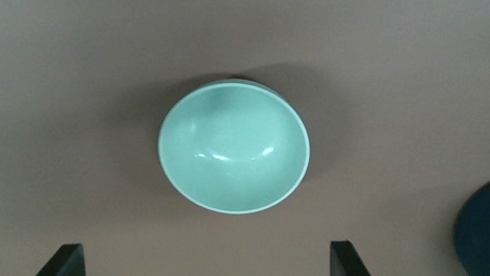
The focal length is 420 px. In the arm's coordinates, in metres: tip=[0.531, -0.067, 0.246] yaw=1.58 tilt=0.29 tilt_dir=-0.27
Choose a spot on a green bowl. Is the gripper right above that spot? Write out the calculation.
Green bowl: at (235, 145)
Going straight down, the gripper lands at: (243, 57)
Gap right in the picture: about -0.008 m
Gap up in the picture: about -0.091 m
Picture right, in the arm's axes = (cos(yaw), sin(yaw)) = (cos(1.58), sin(1.58)) = (-0.009, 1.000)
Picture up, in the arm's axes = (-sin(yaw), cos(yaw)) = (-1.000, -0.009)
Move = gap right * picture right + gap up * picture up = -0.008 * (-0.009, 1.000) + (-0.091) * (-1.000, -0.009) = (0.091, -0.007) m
New position = tip + move = (0.531, -0.067) + (0.091, -0.007) = (0.622, -0.074) m
Distance to move = sqrt(0.091^2 + (-0.007)^2) = 0.091 m
Lined up (within 0.02 m)? 0.091 >= 0.02, so no
